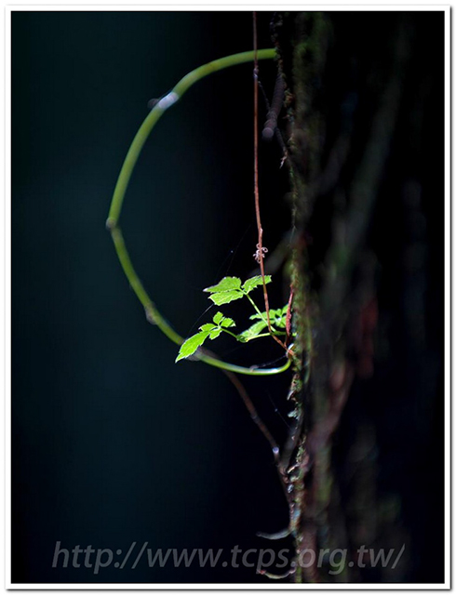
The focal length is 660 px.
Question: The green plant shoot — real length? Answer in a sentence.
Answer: It's 7.4 centimetres long.

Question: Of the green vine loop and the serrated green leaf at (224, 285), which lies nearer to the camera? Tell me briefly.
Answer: The serrated green leaf, it seems.

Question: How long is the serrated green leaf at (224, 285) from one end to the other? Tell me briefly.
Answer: 2.3 centimetres.

